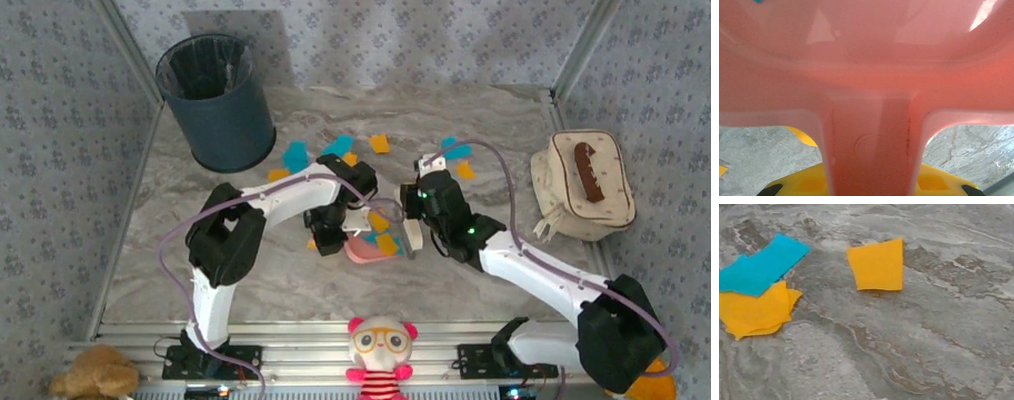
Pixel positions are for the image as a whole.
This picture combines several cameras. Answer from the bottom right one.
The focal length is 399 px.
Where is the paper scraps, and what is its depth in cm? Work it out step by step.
Location: (876, 265)
Opposite edges: (849, 264), (903, 264)
Size in pixels = 903 - 849 = 54 px
Actual size ≈ 4.8 cm
Distance = focal length * actual size / size in pixels = 399 * 4.8 / 54 = 35.5 cm
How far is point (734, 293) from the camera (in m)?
0.360
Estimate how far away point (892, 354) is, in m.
0.301
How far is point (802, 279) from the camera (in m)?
0.358
